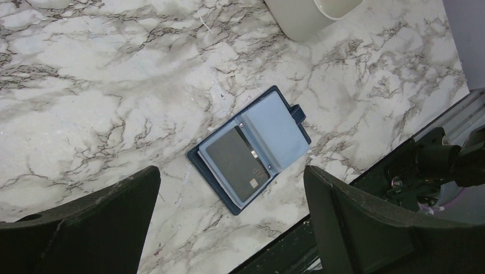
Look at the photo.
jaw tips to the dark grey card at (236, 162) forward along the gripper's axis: 0.098 m
